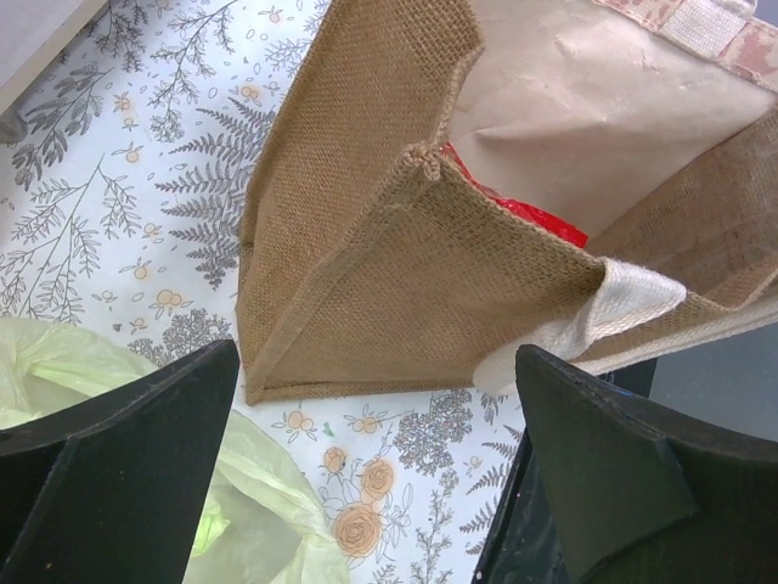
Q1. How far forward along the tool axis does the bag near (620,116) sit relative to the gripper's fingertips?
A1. around 23.0 centimetres

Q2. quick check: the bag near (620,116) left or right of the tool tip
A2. right

